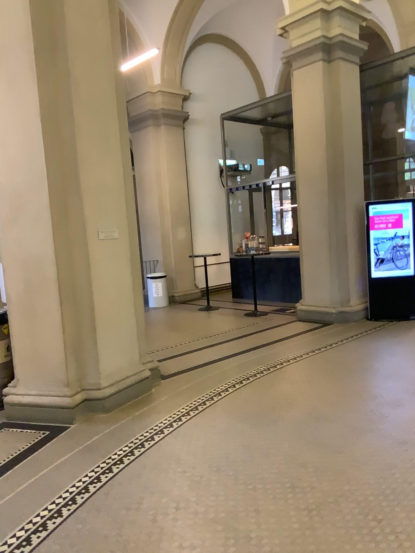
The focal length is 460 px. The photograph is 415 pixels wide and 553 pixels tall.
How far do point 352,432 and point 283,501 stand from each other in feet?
3.31

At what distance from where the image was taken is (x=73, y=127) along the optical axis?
3961mm

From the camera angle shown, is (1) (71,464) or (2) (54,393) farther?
(2) (54,393)

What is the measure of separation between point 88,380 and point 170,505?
1.79m

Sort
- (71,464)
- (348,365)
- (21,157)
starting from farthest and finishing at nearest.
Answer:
(348,365) → (21,157) → (71,464)

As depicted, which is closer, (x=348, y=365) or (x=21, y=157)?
(x=21, y=157)

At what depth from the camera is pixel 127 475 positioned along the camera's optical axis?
297cm

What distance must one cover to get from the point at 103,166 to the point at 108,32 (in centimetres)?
126

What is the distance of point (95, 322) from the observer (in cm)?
413

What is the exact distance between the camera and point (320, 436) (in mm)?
3318

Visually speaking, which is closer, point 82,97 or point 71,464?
point 71,464

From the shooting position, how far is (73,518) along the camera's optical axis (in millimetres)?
2564

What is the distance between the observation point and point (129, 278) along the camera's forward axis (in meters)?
4.49

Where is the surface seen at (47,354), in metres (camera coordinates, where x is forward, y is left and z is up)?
(3.99, 1.38, -0.73)

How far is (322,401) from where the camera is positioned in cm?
395

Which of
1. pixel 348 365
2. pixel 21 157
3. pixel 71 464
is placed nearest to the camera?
pixel 71 464

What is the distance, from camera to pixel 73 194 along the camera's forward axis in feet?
13.0

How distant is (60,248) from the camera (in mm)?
3928

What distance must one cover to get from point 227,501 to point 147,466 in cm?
68

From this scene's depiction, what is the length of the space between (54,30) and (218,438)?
353 cm

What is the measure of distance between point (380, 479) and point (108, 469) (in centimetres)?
172

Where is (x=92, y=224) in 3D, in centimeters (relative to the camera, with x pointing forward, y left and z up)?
(411, 102, 41)

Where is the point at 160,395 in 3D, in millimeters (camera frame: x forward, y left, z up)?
(4387, 445, -1192)
